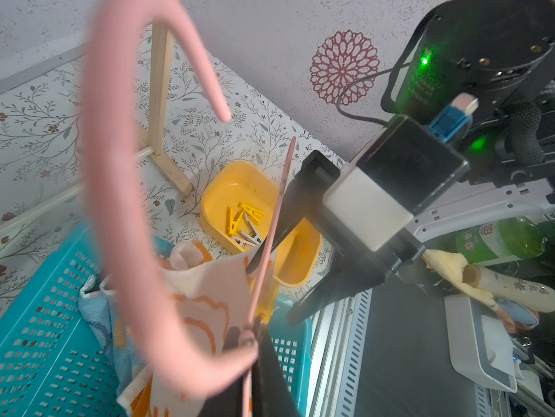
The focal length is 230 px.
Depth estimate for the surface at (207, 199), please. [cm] About 44.7 cm.
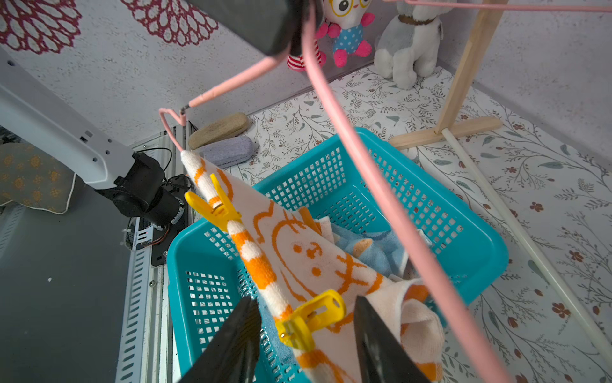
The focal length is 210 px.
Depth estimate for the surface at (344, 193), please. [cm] About 41.7 cm.
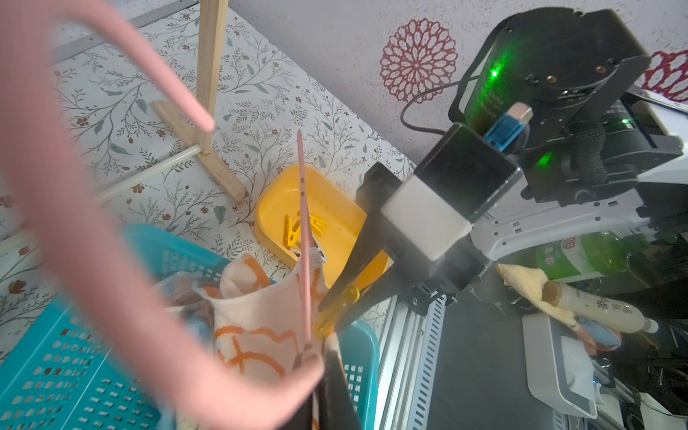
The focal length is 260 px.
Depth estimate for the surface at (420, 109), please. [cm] About 69.3 cm.
